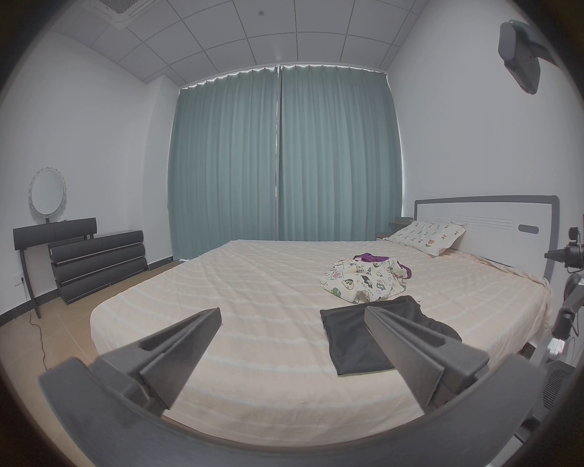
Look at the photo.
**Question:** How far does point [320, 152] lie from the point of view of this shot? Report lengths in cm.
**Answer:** 177.7 centimeters

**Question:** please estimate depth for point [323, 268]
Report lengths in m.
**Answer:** 0.801 meters

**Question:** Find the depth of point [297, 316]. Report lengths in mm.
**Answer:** 416 millimeters

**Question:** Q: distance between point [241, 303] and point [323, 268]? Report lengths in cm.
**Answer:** 46.6 centimeters

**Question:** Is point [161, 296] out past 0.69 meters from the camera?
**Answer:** No

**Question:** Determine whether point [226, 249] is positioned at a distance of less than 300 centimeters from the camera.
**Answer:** Yes

